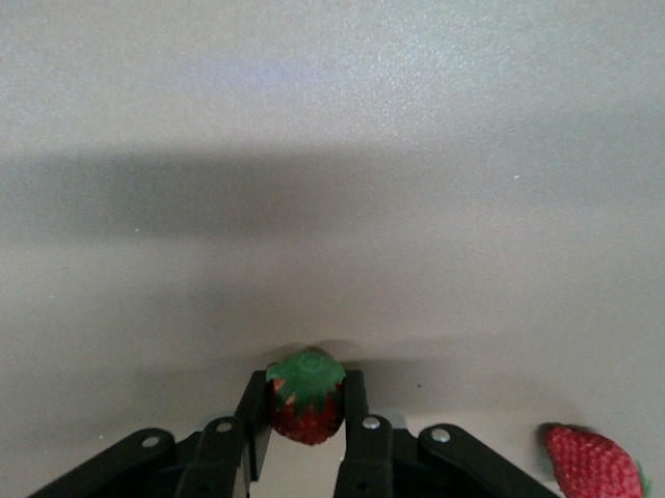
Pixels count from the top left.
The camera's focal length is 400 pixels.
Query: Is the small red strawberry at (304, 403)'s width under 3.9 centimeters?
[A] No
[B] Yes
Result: [B] Yes
